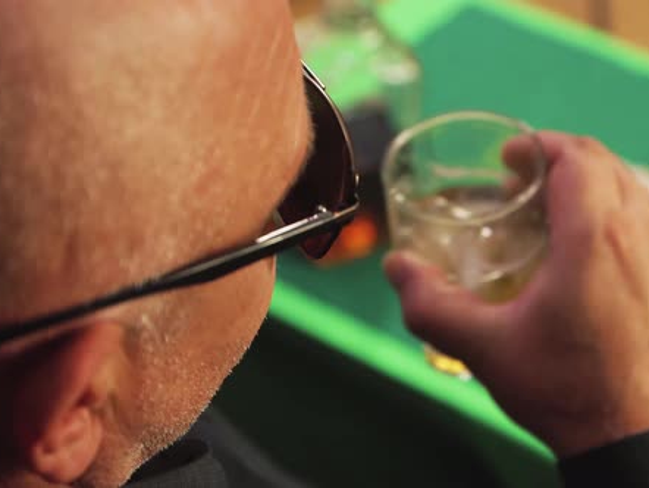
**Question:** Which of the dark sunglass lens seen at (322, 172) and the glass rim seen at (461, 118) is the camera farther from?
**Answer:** Between the glass rim seen at (461, 118) and the dark sunglass lens seen at (322, 172), the one that lies farther from the camera is the glass rim.

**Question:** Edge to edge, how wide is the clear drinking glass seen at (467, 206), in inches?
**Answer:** Measured across, the clear drinking glass seen at (467, 206) comes to 2.7 inches.

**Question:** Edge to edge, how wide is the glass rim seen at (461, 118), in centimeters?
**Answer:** To fit around the glass rim seen at (461, 118), the fingers should spread 6.7 centimeters.

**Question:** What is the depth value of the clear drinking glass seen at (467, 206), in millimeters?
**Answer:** The clear drinking glass seen at (467, 206) sits 670 millimeters from the camera.

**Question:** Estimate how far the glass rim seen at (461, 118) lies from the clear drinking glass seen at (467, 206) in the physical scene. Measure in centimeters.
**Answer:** The real-world distance between the clear drinking glass seen at (467, 206) and the glass rim seen at (461, 118) is approximately 4.0 centimeters.

